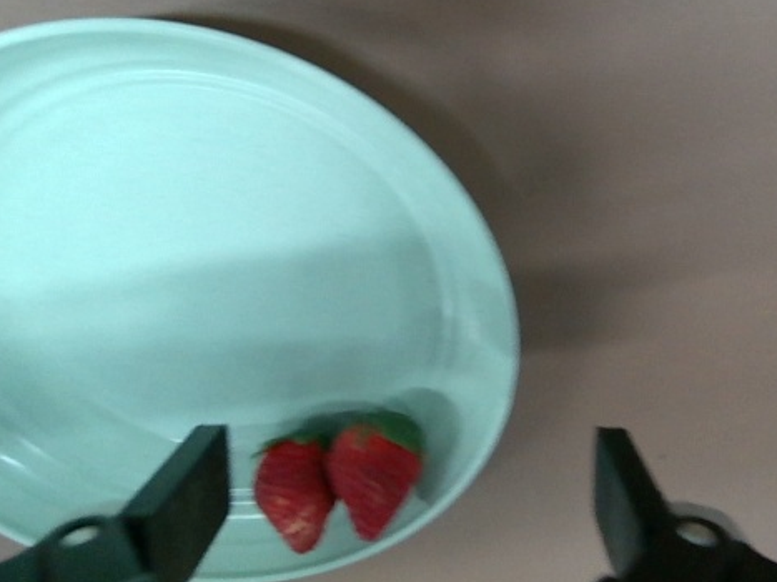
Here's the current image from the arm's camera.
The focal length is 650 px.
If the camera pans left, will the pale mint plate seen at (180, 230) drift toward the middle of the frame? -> yes
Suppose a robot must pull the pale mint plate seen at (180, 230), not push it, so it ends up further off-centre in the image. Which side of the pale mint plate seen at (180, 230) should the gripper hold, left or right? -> left
